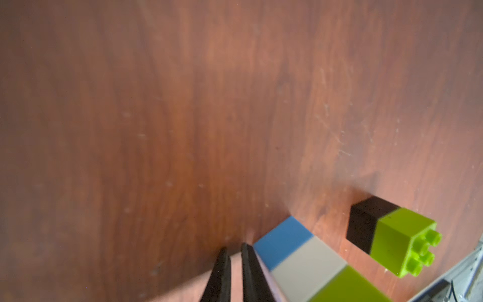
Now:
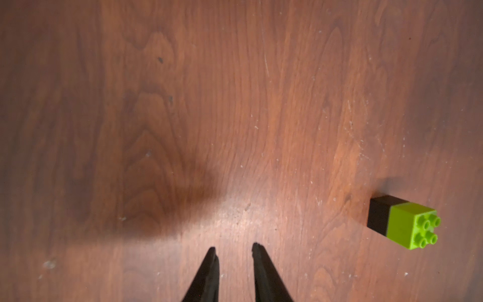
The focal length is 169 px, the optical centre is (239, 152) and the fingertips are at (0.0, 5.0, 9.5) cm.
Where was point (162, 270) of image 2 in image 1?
out of view
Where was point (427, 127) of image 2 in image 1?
[427, 101]
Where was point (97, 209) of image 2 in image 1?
out of view
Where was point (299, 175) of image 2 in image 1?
[246, 200]
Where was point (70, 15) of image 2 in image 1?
out of view
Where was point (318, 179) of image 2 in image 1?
[277, 199]
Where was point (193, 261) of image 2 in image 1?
out of view
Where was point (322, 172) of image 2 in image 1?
[283, 188]
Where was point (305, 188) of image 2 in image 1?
[257, 215]
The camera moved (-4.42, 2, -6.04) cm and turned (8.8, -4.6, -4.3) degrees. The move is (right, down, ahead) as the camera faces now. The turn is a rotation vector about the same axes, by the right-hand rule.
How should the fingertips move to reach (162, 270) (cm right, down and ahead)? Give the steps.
In image 1: out of view, so can't triangulate
Estimated depth ~ 12.1 cm
Right of the camera ~ -5.5 cm
Down from the camera ~ 7.9 cm
From the fingertips = (right, down, depth) - fingertips = (-5.5, 7.9, 12.1) - (0.0, 5.0, 9.5) = (-5.5, 2.9, 2.6) cm
Would closing now pinch that exact spot? no
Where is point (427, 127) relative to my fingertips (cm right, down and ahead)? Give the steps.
In image 1: (427, 101)
Lens distortion: small
Corrected for the turn = (427, 101) rotated by (-8.8, 4.6, 4.3) degrees = (457, 140)
Disparity in x = 457 - 427 = 30 px
Pixels from centre = 457 - 239 = 218 px
Depth = (focal length * move right - pixels from centre * move ahead) / disparity = (169 * (-4.42) - 218 * (-6.04)) / 30 = (-746.98 - (-1316.72)) / 30 = 569.74 / 30 = 19.0 cm
Right of the camera ~ 21.3 cm
Down from the camera ~ -2.7 cm
From the fingertips = (right, down, depth) - fingertips = (21.3, -2.7, 19.0) - (0.0, 5.0, 9.5) = (21.3, -7.7, 9.5) cm
Would closing now pinch that exact spot? no
